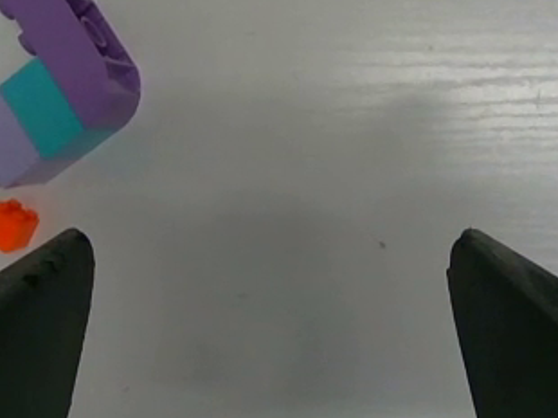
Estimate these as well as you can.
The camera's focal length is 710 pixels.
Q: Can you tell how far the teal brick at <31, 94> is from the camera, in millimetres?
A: 247 mm
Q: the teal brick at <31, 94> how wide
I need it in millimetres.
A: 18 mm
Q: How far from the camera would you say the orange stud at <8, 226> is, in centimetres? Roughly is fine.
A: 27 cm
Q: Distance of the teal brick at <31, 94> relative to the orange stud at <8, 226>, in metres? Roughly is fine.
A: 0.06 m
